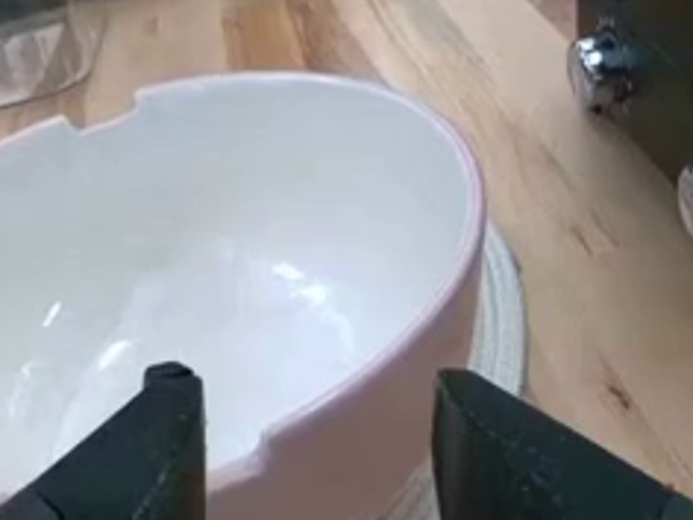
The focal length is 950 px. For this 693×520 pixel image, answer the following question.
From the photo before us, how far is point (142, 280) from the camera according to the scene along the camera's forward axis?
0.347 meters

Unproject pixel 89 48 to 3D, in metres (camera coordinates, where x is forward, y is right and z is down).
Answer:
(0.624, -0.170, -0.139)

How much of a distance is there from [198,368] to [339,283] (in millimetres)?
56

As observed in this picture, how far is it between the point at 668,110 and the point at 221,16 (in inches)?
14.30

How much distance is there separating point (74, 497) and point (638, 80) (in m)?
0.348

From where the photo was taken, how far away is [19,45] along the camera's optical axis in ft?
1.937

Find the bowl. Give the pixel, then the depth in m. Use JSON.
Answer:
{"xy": [160, 315], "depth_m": 0.343}

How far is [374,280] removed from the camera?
1.049 ft

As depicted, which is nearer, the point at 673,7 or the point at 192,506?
the point at 192,506

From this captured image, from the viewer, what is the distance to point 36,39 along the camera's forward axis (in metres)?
0.591

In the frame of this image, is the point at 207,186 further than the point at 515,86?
No

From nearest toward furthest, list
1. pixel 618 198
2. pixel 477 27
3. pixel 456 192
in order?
pixel 456 192 < pixel 618 198 < pixel 477 27

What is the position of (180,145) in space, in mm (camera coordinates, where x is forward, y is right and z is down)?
(337, -59, -40)

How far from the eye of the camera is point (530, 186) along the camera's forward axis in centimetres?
41.8

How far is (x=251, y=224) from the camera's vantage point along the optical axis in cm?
34.5

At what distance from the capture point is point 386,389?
8.03 inches

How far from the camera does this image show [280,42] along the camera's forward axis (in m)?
0.591

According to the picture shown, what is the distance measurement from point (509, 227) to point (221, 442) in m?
0.159
